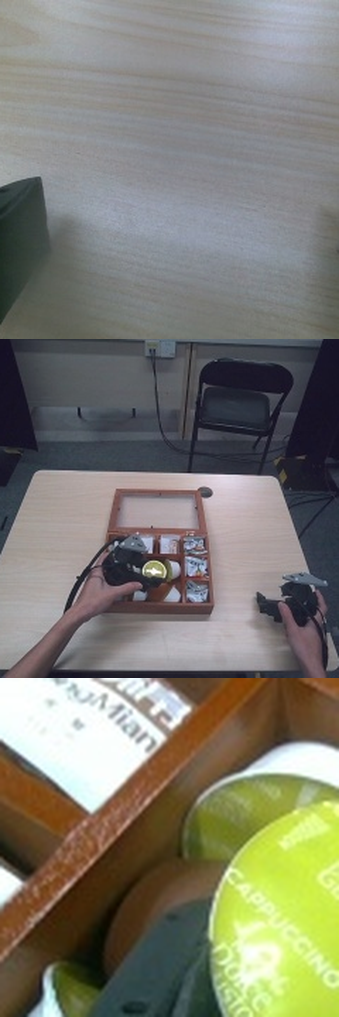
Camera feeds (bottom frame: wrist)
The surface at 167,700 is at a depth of 17.5 cm.
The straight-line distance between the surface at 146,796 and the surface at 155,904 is 2.2 cm.
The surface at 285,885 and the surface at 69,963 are 6.3 cm apart.
